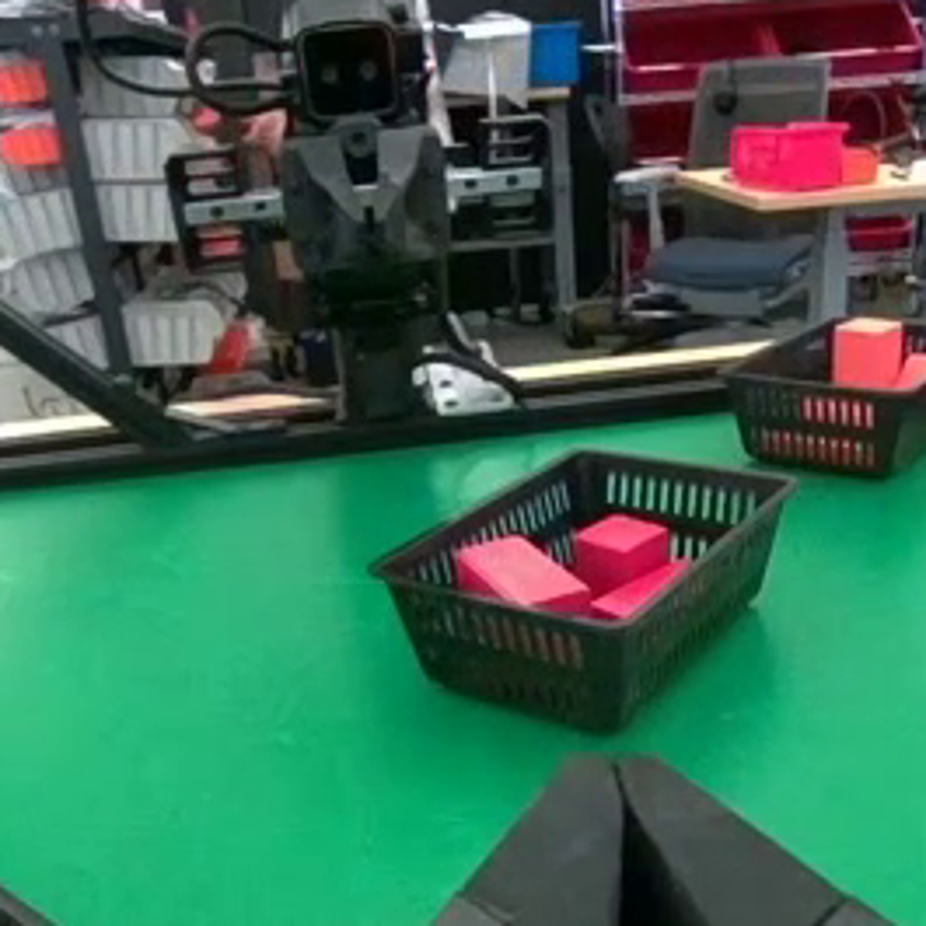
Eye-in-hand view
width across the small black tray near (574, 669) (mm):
171
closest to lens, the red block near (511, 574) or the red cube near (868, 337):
red block
